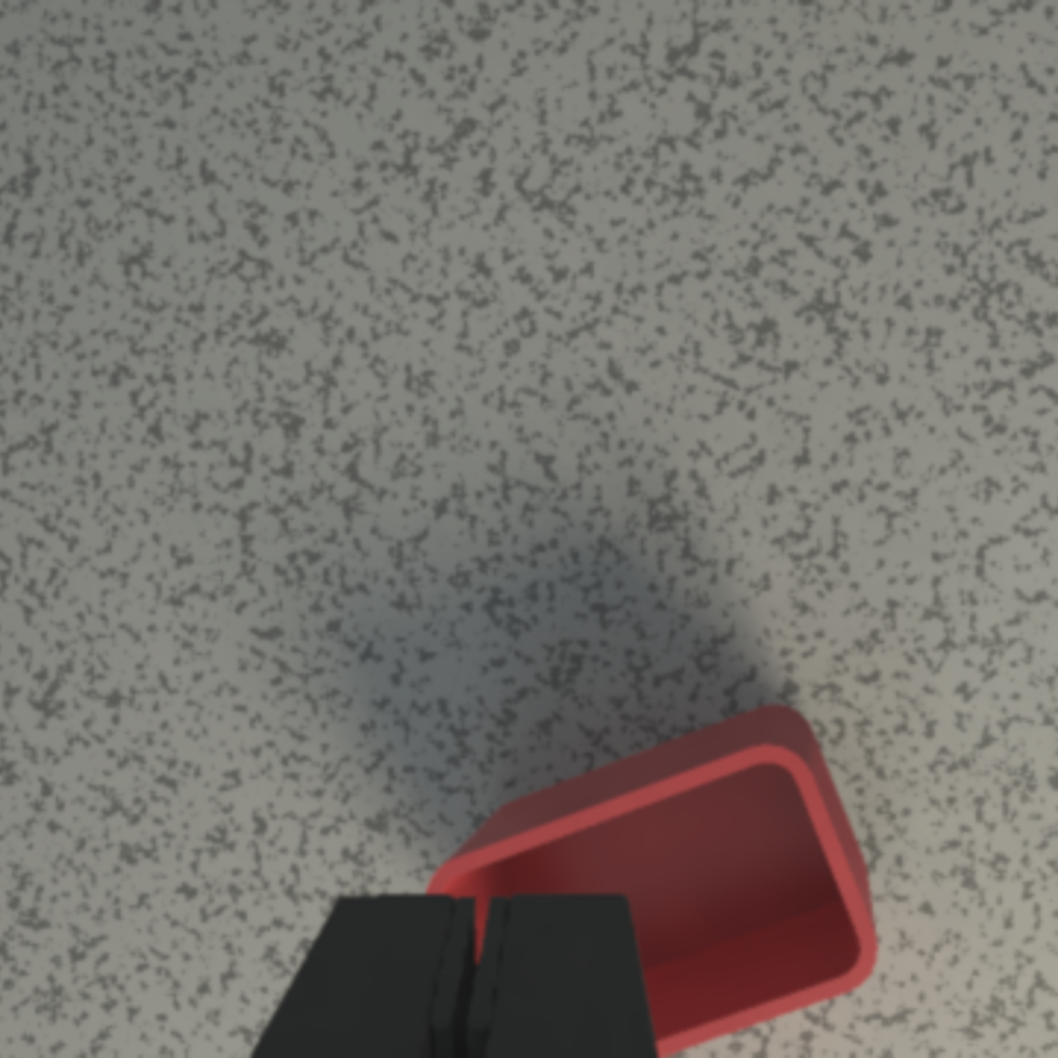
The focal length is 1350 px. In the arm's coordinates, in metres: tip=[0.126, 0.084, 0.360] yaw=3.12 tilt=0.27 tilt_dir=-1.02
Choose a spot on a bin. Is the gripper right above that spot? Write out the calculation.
Bin: at (700, 871)
Where the gripper would land: (720, 644)
Error right in the picture ≈ -0.005 m
Error up in the picture ≈ -0.062 m
Picture right, in the arm's axes = (cos(yaw), sin(yaw)) = (cos(3.12), sin(3.12)) = (-1.000, 0.022)
Picture up, in the arm's axes = (-sin(yaw), cos(yaw)) = (-0.022, -1.000)
Move = error right × picture right + error up × picture up = -0.005 × (-1.000, 0.022) + (-0.062) × (-0.022, -1.000) = (0.006, 0.062) m
Target = tip + move = (0.126, 0.084) + (0.006, 0.062) = (0.132, 0.146) m
Length of the move = √(0.006² + 0.062²) = 0.062 m
Lined up (within 0.02 m)? 0.062 ≥ 0.02, so no
